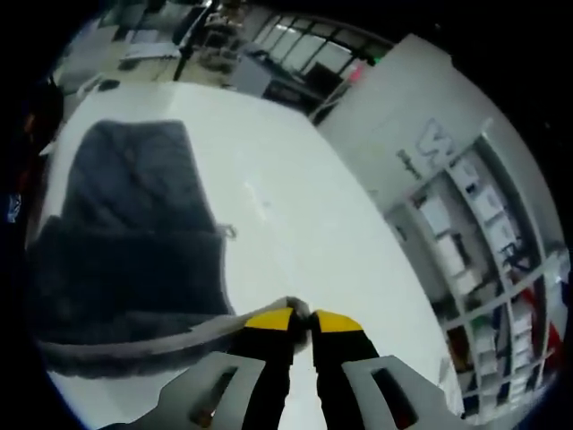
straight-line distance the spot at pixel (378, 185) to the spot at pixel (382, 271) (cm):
210
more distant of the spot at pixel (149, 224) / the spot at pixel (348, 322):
spot at pixel (149, 224)
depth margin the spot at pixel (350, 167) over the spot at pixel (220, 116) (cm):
205
